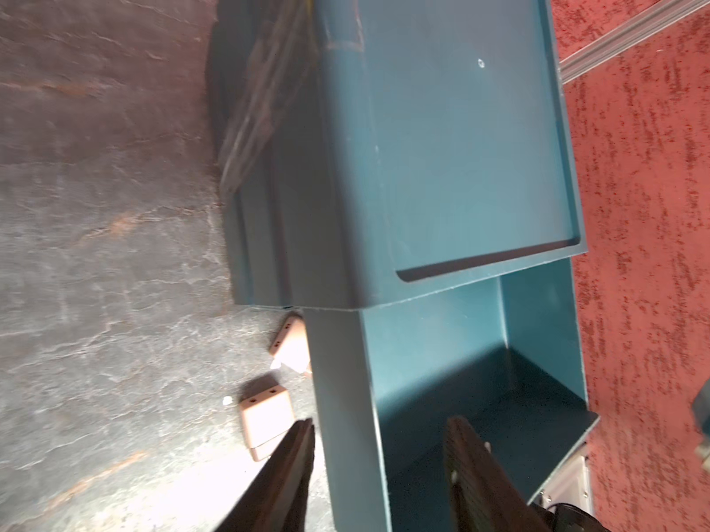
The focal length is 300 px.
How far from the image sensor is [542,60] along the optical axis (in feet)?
0.61

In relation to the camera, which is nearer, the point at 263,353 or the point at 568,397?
the point at 568,397

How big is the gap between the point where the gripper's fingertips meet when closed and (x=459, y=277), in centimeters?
6.4

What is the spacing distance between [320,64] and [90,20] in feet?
0.91

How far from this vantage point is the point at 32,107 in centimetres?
23.4

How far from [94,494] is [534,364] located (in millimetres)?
338

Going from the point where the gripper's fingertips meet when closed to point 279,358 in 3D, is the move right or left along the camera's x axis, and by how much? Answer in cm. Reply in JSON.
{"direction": "left", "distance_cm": 7.7}

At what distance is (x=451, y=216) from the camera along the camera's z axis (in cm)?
12.7

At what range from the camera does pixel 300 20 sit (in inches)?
4.28

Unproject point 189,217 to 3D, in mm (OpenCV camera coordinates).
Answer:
(-145, -40, 278)

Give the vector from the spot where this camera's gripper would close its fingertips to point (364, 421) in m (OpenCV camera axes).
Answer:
(-0.004, 0.007, 0.021)

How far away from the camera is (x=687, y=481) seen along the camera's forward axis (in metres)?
0.48

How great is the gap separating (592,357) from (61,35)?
899 millimetres

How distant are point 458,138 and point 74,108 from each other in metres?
0.29

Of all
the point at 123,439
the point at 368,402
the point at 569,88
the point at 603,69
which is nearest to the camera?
the point at 368,402

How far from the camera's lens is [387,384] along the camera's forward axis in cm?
18.7

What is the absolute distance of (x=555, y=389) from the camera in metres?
0.21

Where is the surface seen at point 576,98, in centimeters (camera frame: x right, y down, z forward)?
(50.2, -35.7, 63.3)

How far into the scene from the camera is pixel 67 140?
9.53 inches

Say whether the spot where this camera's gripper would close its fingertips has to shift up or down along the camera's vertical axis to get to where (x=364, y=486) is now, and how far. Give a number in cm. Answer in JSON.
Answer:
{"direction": "down", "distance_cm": 3.4}

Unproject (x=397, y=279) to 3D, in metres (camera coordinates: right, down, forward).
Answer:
(0.015, 0.005, 0.104)

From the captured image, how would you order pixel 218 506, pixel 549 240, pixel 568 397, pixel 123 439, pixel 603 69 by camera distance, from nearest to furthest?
pixel 549 240, pixel 568 397, pixel 123 439, pixel 218 506, pixel 603 69

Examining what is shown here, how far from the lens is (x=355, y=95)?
0.10 meters

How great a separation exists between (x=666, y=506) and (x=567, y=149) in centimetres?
73.6

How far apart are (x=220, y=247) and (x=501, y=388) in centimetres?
27.3

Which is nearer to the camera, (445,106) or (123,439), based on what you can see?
(445,106)

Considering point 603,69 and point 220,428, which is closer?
point 220,428
